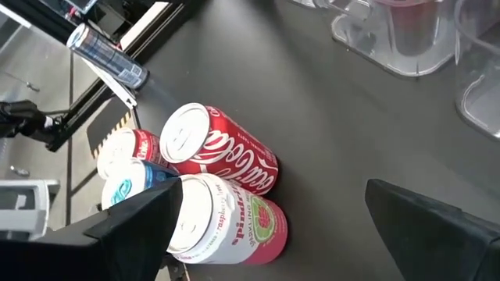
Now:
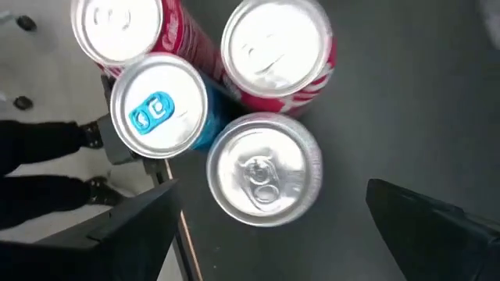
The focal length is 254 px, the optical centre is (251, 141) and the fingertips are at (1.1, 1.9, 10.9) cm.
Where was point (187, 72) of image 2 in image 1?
[138, 163]
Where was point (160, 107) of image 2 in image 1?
[125, 188]
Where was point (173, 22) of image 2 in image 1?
[143, 145]
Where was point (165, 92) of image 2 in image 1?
[128, 178]
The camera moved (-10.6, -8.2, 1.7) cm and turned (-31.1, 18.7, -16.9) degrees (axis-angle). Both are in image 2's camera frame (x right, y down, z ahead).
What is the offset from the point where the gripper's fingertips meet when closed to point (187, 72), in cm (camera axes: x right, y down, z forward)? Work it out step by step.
In image 1: (138, 163)
Lens distortion: small
Without the rotation = (138, 163) rotated by (31.1, -18.7, 16.9) degrees = (5, -68)
Parallax in x = 5 − 187 = -182 px
Pixels from centre = 5 − 251 = -246 px
Depth = (focal length × move right − pixels from centre × move ahead) / parallax = (254 × (-10.6) − (-246) × 1.7) / (-182) = (-2692.4 − (-418.2)) / (-182) = -2274.2 / (-182) = 12.5 cm
Right of the camera = (x − centre x) × depth / focal length = (187 − 251) × 12.5 / 254 = -3.1 cm
Down from the camera = (y − centre y) × depth / focal length = (72 − 141) × 12.5 / 254 = -3.4 cm
Offset = (right, down, depth) − fingertips = (-3.1, -3.4, 12.5) − (1.1, 1.9, 10.9) = (-4.2, -5.3, 1.6) cm
Would closing now pinch that exact spot? no
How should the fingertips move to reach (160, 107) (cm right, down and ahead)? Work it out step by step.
In image 1: (125, 188)
Lens distortion: small
Without the rotation = (125, 188) rotated by (31.1, -18.7, 16.9) degrees = (-16, -35)
Parallax in x = -16 − 160 = -176 px
Pixels from centre = -16 − 251 = -267 px
Depth = (focal length × move right − pixels from centre × move ahead) / parallax = (254 × (-10.6) − (-267) × 1.7) / (-176) = (-2692.4 − (-453.9)) / (-176) = -2238.5 / (-176) = 12.7 cm
Right of the camera = (x − centre x) × depth / focal length = (160 − 251) × 12.7 / 254 = -4.5 cm
Down from the camera = (y − centre y) × depth / focal length = (107 − 141) × 12.7 / 254 = -1.7 cm
Offset = (right, down, depth) − fingertips = (-4.5, -1.7, 12.7) − (1.1, 1.9, 10.9) = (-5.6, -3.6, 1.8) cm
Would closing now pinch that exact spot? no
